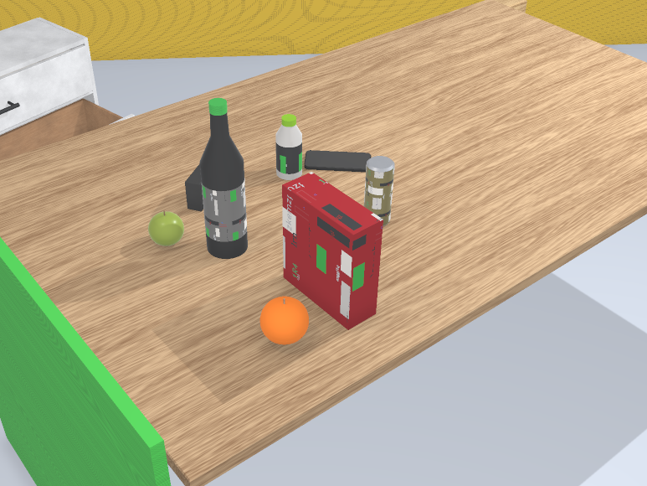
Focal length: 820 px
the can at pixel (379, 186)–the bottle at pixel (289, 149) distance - 0.8 ft
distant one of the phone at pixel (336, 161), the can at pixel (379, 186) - The phone
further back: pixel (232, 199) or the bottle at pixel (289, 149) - The bottle at pixel (289, 149)
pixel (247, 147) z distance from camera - 5.9 ft
